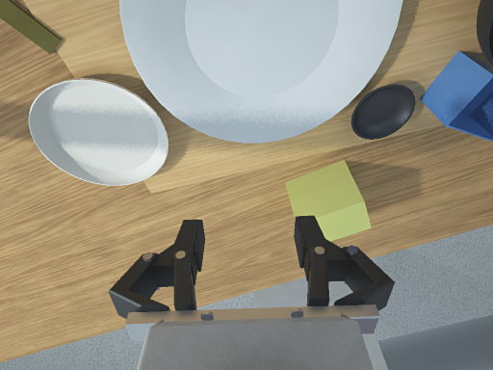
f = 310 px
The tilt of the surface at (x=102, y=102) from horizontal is 0°.
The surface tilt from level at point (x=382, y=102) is 0°.
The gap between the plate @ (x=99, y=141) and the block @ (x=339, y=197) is 17.6 cm.
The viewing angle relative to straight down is 46°.
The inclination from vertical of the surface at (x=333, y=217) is 88°.
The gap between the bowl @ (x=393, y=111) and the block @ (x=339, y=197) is 4.9 cm.
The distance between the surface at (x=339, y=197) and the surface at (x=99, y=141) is 30.5 cm.
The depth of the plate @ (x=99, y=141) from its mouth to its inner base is 1.4 cm.
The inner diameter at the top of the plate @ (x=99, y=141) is 14.4 cm.
